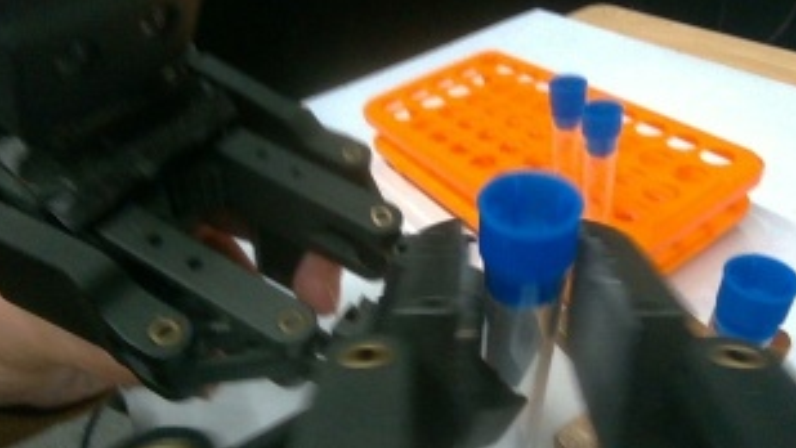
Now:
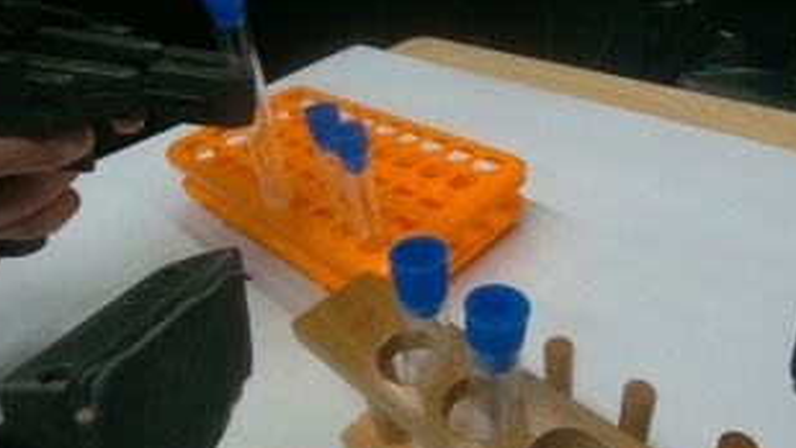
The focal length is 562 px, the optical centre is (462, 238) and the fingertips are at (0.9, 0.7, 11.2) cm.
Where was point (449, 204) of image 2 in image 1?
[675, 199]
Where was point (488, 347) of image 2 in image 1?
out of view
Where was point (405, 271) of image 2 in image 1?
[743, 296]
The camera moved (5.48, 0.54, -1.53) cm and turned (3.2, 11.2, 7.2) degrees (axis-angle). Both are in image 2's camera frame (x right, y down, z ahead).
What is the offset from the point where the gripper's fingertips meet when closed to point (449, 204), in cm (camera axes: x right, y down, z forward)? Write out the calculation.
In image 1: (675, 199)
Lens distortion: small
Without the rotation = (675, 199) rotated by (-3.2, -11.2, -7.2) degrees = (552, 213)
Disparity in x = 552 - 449 = 103 px
Pixels from centre = 552 - 462 = 90 px
Depth = (focal length * move right - pixels from centre * move ahead) / disparity = (562 * 5.48 - 90 * (-1.53)) / 103 = (3079.76 - (-137.7)) / 103 = 3217.46 / 103 = 31.2 cm
Right of the camera = (x - centre x) * depth / focal length = (449 - 462) * 31.2 / 562 = -0.7 cm
Down from the camera = (y - centre y) * depth / focal length = (204 - 238) * 31.2 / 562 = -1.9 cm
From the fingertips = (right, down, depth) - fingertips = (-0.7, -1.9, 31.2) - (0.9, 0.7, 11.2) = (-1.6, -2.6, 20.0) cm
Between the fingers? no
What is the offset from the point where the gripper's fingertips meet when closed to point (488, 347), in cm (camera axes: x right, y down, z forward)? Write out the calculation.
In image 1: out of view, so can't triangulate
Depth by eye ~ 13.6 cm
Right of the camera = (x - centre x) * depth / focal length = (488 - 462) * 13.6 / 562 = 0.6 cm
Down from the camera = (y - centre y) * depth / focal length = (347 - 238) * 13.6 / 562 = 2.6 cm
From the fingertips = (right, down, depth) - fingertips = (0.6, 2.6, 13.6) - (0.9, 0.7, 11.2) = (-0.3, 1.9, 2.4) cm
Between the fingers? no
